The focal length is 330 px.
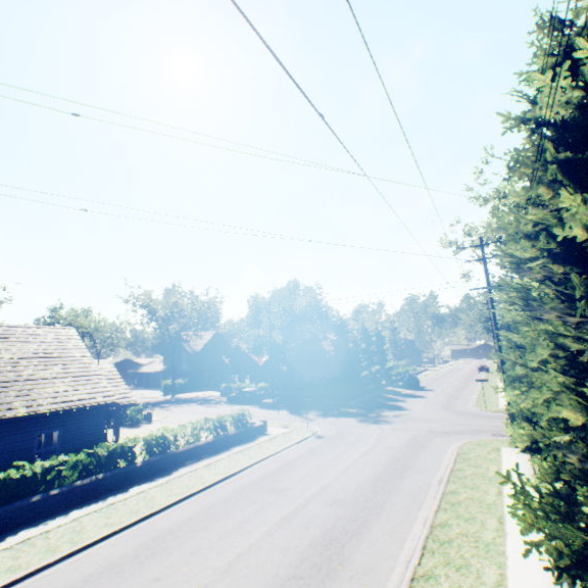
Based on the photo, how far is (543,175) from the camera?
6.12m

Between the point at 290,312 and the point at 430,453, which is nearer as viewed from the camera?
the point at 430,453

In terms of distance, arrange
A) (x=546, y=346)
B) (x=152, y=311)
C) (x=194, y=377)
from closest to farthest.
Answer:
(x=546, y=346)
(x=152, y=311)
(x=194, y=377)

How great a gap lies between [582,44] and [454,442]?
19049 millimetres

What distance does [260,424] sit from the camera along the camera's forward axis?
23188mm

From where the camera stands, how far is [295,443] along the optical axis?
20448mm

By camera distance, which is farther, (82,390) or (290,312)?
(290,312)

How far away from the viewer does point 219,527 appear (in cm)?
1083

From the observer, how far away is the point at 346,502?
1221 cm

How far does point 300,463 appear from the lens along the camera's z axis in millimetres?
16722

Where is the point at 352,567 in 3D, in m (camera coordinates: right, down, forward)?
(1.51, 7.07, 8.59)

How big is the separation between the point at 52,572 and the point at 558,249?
1430 cm

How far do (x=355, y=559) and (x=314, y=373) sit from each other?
138 feet

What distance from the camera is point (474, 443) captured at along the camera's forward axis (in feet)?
60.9

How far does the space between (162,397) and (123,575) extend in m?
44.4

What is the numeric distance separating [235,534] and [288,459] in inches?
291

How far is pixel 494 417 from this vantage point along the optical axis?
83.7ft

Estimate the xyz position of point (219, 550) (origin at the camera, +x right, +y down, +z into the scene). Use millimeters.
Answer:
(-2149, 7417, 9520)

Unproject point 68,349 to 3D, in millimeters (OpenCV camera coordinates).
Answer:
(-13219, 3264, 18991)

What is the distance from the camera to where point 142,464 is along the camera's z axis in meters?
15.4

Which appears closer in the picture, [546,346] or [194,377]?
[546,346]

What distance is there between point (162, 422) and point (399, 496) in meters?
23.8

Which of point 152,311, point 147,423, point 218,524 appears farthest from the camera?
point 152,311
